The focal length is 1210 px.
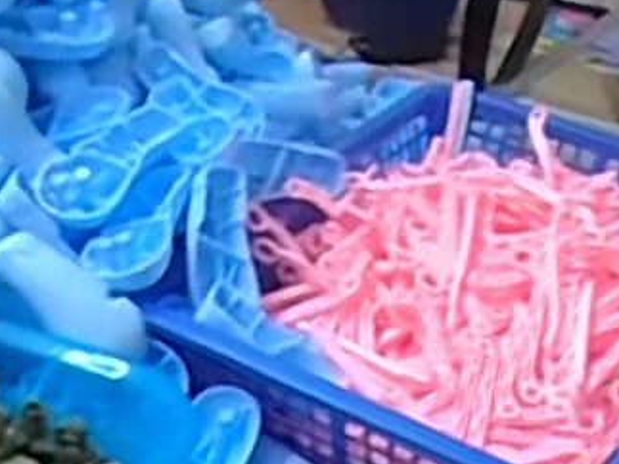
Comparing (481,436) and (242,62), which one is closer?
(481,436)

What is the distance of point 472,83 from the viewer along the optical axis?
0.677 meters

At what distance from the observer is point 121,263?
473 mm

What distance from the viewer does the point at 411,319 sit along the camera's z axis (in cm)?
51.2

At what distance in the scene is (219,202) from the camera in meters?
0.501

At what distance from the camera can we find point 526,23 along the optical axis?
1.007m

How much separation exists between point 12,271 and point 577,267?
239 mm

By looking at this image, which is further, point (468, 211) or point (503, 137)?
point (503, 137)

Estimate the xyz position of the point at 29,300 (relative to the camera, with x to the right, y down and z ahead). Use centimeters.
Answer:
(-10.5, 2.6, 45.5)

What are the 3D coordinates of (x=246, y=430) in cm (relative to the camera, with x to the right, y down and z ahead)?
(-2.4, 7.5, 45.7)

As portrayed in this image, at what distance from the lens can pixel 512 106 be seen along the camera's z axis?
26.50 inches

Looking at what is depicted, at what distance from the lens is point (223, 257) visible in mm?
499

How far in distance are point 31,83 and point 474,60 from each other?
257 mm

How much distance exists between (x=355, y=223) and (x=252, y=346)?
105 millimetres

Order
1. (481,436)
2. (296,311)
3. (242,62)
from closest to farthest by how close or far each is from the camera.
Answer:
(481,436), (296,311), (242,62)

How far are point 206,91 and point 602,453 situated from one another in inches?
9.58

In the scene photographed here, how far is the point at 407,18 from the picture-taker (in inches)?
35.46

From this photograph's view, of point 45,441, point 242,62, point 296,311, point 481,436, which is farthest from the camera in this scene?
point 242,62

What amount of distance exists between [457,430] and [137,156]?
17.2 centimetres

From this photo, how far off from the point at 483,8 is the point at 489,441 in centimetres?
28.7

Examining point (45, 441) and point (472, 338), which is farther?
point (472, 338)

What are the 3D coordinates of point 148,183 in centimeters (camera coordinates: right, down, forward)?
(-6.7, -2.0, 50.5)

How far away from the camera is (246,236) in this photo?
0.503 meters
